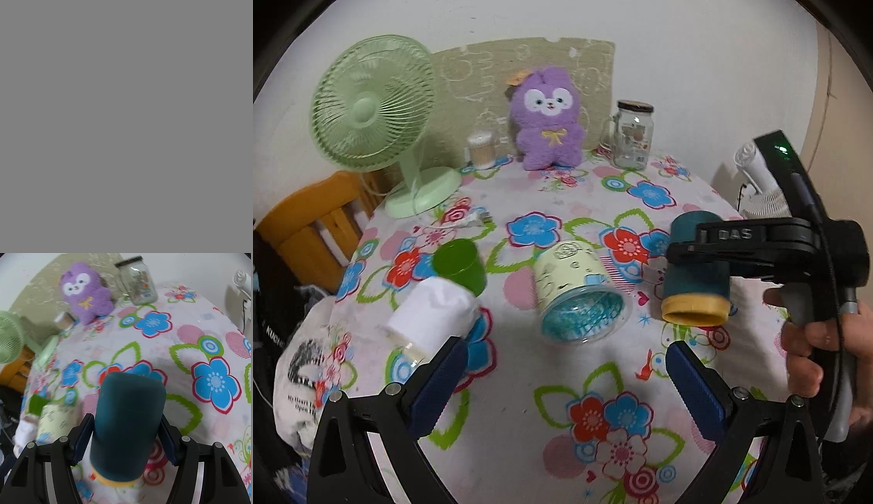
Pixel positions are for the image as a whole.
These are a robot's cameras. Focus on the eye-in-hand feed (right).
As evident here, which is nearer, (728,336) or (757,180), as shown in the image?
(728,336)

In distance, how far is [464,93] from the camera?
1.177 ft

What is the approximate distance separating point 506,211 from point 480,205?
0.054m

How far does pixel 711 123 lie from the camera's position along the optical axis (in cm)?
53.1

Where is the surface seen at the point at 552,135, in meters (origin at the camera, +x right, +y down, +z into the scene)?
(-0.024, -0.251, 0.392)

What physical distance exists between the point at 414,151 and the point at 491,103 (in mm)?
191

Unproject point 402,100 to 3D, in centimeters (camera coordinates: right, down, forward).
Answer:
(-21.5, -22.5, 19.8)

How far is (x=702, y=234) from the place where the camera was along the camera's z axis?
143mm

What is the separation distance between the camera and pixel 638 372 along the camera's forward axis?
7.43 inches

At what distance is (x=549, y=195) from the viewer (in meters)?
0.374

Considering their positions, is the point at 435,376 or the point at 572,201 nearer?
the point at 435,376

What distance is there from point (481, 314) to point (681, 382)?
194 mm

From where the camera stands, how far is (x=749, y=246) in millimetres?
111

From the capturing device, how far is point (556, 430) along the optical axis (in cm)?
15.7

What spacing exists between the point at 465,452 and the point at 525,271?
0.648 ft

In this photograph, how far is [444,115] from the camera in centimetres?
37.9

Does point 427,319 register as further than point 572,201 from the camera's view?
No
